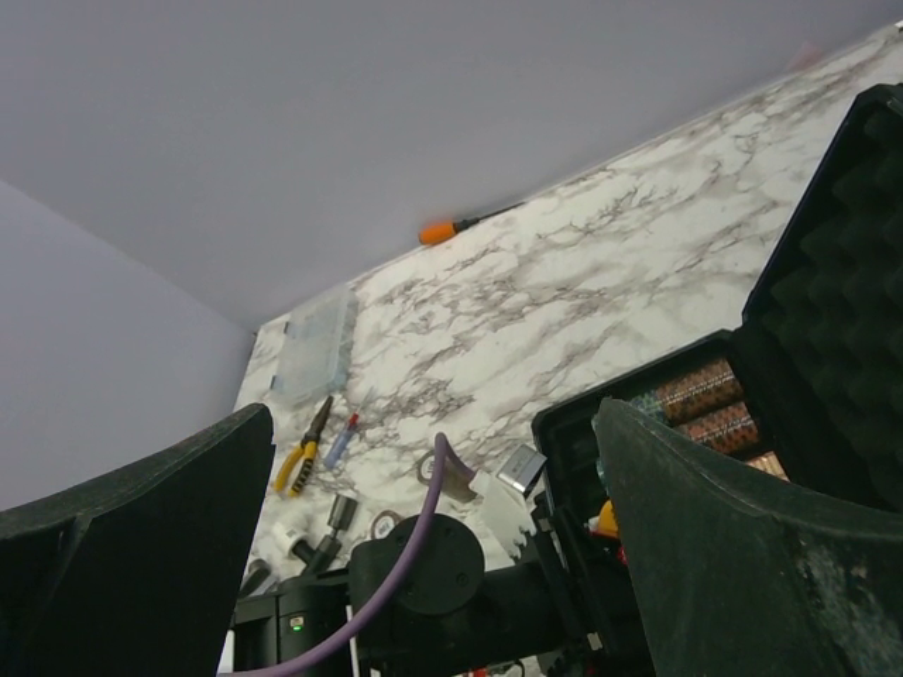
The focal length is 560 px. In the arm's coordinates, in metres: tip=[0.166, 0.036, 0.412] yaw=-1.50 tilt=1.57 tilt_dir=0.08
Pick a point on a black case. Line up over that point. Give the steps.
Black case: at (813, 353)
Spot straight below the gripper: (757, 655)
Offset right in the picture: about 0.116 m
Offset up in the picture: about 0.179 m
Picture right, in the arm's axes = (cos(yaw), sin(yaw)) = (cos(-1.50), sin(-1.50)) = (0.071, -0.997)
Picture up, in the arm's axes = (-sin(yaw), cos(yaw)) = (0.997, 0.071)
Move = offset right * picture right + offset up * picture up = 0.116 * (0.071, -0.997) + 0.179 * (0.997, 0.071) = (0.187, -0.103) m
Target = tip + move = (0.166, 0.036) + (0.187, -0.103) = (0.353, -0.067) m
Distance to move = sqrt(0.187^2 + (-0.103)^2) = 0.213 m
Lined up already (within 0.02 m)? 0.213 >= 0.02, so no
